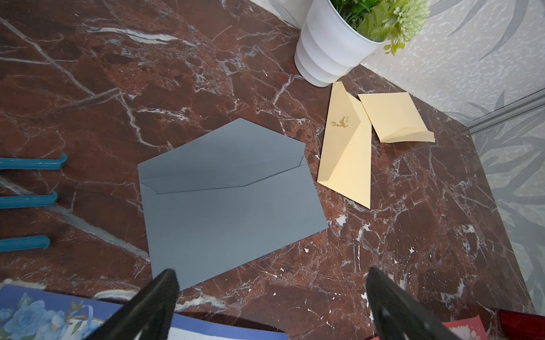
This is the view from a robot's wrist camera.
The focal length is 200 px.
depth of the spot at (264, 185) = 263 millimeters.
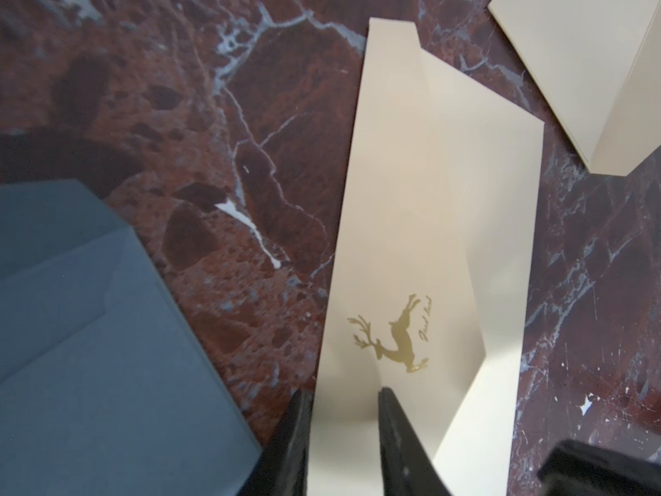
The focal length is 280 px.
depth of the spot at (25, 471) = 73 millimeters.
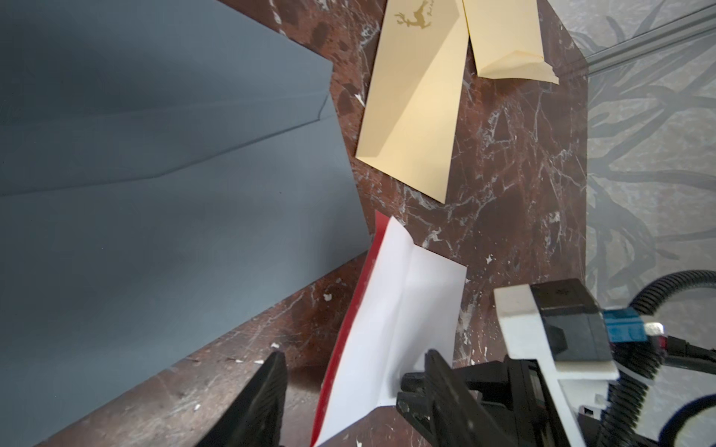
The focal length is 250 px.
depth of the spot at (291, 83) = 156 millimeters.
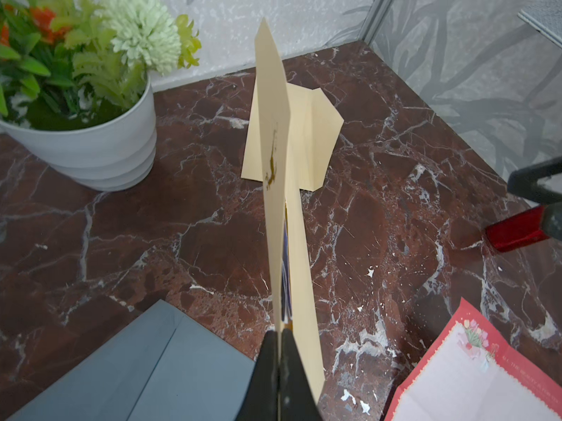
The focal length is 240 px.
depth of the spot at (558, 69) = 419 millimeters.
